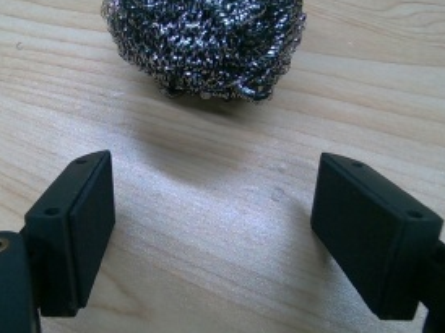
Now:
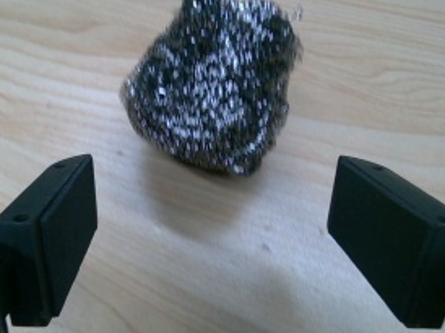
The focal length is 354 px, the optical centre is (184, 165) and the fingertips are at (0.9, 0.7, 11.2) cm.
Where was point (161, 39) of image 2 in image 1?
out of view
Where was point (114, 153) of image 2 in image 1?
[97, 95]
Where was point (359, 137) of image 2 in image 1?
[376, 71]
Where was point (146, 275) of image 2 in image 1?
[141, 228]
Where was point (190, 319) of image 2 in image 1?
[193, 275]
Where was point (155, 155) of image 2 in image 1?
[145, 95]
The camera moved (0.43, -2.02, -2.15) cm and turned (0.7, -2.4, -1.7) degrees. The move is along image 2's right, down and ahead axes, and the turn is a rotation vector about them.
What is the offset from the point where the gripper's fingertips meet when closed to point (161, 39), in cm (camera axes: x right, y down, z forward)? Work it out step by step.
In image 1: out of view, so can't triangulate
Estimated depth ≈ 12.4 cm
Right of the camera = (x - centre x) · depth / focal length = (161 - 184) · 12.4 / 354 = -0.8 cm
Down from the camera = (y - centre y) · depth / focal length = (39 - 165) · 12.4 / 354 = -4.4 cm
From the fingertips = (right, down, depth) - fingertips = (-0.8, -4.4, 12.4) - (0.9, 0.7, 11.2) = (-1.7, -5.1, 1.2) cm
Is that point where the fingertips would close? no
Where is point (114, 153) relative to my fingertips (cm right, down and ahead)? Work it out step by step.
In image 1: (97, 95)
Lens distortion: small
Without the rotation = (97, 95) rotated by (-0.7, 2.4, 1.7) degrees = (115, 98)
Parallax in y = 98 - 153 = -55 px
Pixels from centre = 98 - 165 = -67 px
Depth = (focal length · move down - pixels from centre · move ahead) / parallax = (354 · (-2.02) - (-67) · (-2.15)) / (-55) = (-715.08 - 144.05) / (-55) = -859.13 / (-55) = 15.6 cm
Right of the camera = (x - centre x) · depth / focal length = (114 - 184) · 15.6 / 354 = -3.1 cm
Down from the camera = (y - centre y) · depth / focal length = (153 - 165) · 15.6 / 354 = -0.5 cm
From the fingertips = (right, down, depth) - fingertips = (-3.1, -0.5, 15.6) - (0.9, 0.7, 11.2) = (-4.0, -1.2, 4.4) cm
Is that point where the fingertips would close? no
